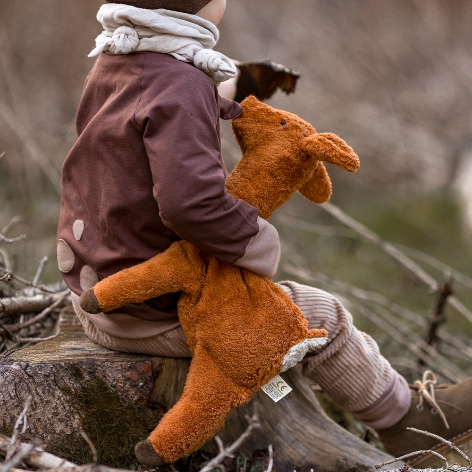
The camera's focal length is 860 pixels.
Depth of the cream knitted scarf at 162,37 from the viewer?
Approx. 0.98 metres.

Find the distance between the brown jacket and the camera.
Approx. 0.99 metres.

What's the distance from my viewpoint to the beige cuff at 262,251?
Approx. 1.01 metres.

